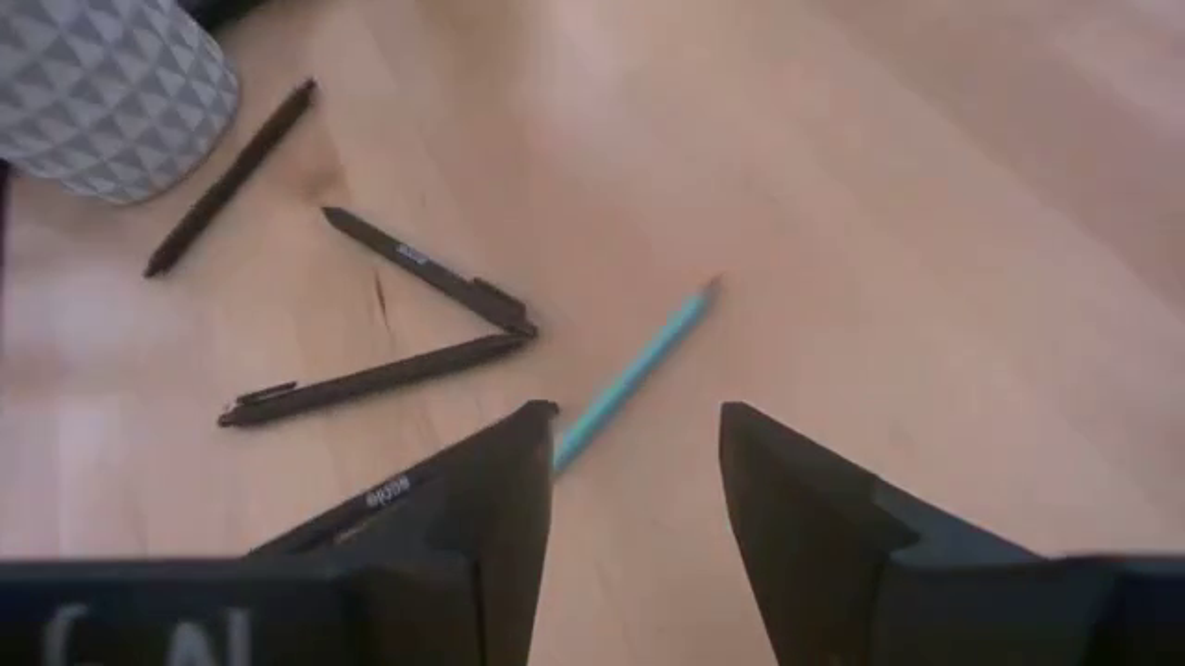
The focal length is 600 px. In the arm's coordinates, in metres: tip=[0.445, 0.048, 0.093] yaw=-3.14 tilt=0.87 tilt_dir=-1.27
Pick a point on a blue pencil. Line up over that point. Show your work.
Blue pencil: pixel (574, 443)
Spot straight below the gripper: (723, 519)
Offset right in the image ≈ -0.050 m
Offset up in the image ≈ 0.029 m
Image right, in the arm's axes = (cos(yaw), sin(yaw)) = (cos(-3.14), sin(-3.14)) = (-1.000, -0.002)
Image up, in the arm's axes = (-sin(yaw), cos(yaw)) = (0.002, -1.000)
Move = offset right × image right + offset up × image up = -0.050 × (-1.000, -0.002) + 0.029 × (0.002, -1.000) = (0.050, -0.029) m
Goal = tip + move = (0.445, 0.048) + (0.050, -0.029) = (0.495, 0.019) m
Length of the move = √(0.050² + (-0.029)²) = 0.058 m
Already lined up (within 0.02 m)? 0.058 ≥ 0.02, so no
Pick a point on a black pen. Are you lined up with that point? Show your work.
Black pen: pixel (282, 400)
Spot straight below the gripper: (723, 519)
Offset right in the image ≈ -0.180 m
Offset up in the image ≈ 0.055 m
Image right, in the arm's axes = (cos(yaw), sin(yaw)) = (cos(-3.14), sin(-3.14)) = (-1.000, -0.002)
Image up, in the arm's axes = (-sin(yaw), cos(yaw)) = (0.002, -1.000)
Move = offset right × image right + offset up × image up = -0.180 × (-1.000, -0.002) + 0.055 × (0.002, -1.000) = (0.180, -0.055) m
Goal = tip + move = (0.445, 0.048) + (0.180, -0.055) = (0.625, -0.007) m
Length of the move = √(0.180² + (-0.055)²) = 0.188 m
Lined up (within 0.02 m)? 0.188 ≥ 0.02, so no
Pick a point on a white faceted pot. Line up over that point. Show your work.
White faceted pot: pixel (117, 76)
Spot straight below the gripper: (723, 519)
Offset right in the image ≈ -0.280 m
Offset up in the image ≈ 0.222 m
Image right, in the arm's axes = (cos(yaw), sin(yaw)) = (cos(-3.14), sin(-3.14)) = (-1.000, -0.002)
Image up, in the arm's axes = (-sin(yaw), cos(yaw)) = (0.002, -1.000)
Move = offset right × image right + offset up × image up = -0.280 × (-1.000, -0.002) + 0.222 × (0.002, -1.000) = (0.280, -0.221) m
Goal = tip + move = (0.445, 0.048) + (0.280, -0.221) = (0.725, -0.173) m
Length of the move = √(0.280² + (-0.221)²) = 0.357 m
Already lined up (within 0.02 m)? 0.357 ≥ 0.02, so no
